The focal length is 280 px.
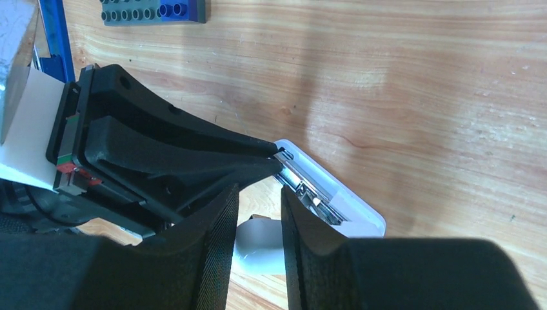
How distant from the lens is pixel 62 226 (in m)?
0.166

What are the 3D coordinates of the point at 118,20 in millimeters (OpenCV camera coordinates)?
(-149, -130, 269)

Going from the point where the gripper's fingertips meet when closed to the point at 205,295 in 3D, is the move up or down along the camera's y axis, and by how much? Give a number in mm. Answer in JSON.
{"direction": "down", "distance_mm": 17}

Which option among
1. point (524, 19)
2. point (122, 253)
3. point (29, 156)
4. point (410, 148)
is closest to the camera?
point (122, 253)

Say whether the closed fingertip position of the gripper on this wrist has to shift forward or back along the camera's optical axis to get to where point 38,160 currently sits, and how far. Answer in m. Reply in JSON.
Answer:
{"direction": "back", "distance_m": 0.031}

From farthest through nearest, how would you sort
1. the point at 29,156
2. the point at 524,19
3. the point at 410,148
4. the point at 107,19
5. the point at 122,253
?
1. the point at 107,19
2. the point at 410,148
3. the point at 524,19
4. the point at 29,156
5. the point at 122,253

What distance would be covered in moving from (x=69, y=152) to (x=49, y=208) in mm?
61

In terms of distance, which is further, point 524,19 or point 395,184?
point 395,184

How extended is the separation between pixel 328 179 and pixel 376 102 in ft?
0.210

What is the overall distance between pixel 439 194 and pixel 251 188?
0.147m

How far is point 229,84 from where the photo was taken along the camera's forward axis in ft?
0.777

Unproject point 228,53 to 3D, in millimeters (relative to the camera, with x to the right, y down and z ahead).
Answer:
(-36, -83, 230)

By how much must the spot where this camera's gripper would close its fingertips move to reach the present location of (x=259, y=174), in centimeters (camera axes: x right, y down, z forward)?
(-0.2, -0.4, 4.9)

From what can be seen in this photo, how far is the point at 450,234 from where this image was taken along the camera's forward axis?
0.181 meters

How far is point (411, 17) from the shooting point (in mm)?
163

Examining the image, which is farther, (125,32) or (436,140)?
(125,32)

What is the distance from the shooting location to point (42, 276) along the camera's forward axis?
1.20 inches

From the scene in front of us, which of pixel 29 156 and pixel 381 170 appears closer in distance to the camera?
pixel 29 156

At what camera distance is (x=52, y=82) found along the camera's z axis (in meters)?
0.133

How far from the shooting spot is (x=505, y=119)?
6.03 inches

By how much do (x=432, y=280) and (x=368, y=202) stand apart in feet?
0.598

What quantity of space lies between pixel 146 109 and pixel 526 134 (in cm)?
21.1

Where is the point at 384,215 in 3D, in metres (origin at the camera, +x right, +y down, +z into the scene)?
(0.082, 0.045, 0.199)

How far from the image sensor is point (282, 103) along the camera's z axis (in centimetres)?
21.7

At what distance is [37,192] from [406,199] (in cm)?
22.5

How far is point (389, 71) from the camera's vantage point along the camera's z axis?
17.5 cm

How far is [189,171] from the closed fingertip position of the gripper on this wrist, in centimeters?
4.1
